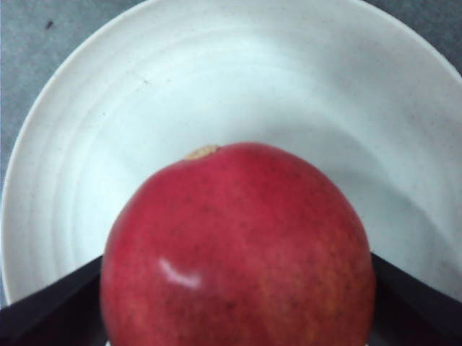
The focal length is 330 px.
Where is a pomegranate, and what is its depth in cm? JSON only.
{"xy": [238, 245], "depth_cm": 7.0}
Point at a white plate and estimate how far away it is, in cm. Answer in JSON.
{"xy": [253, 80], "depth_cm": 14.8}
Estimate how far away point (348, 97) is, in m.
0.140
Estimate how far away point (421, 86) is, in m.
0.122
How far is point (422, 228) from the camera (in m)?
0.133
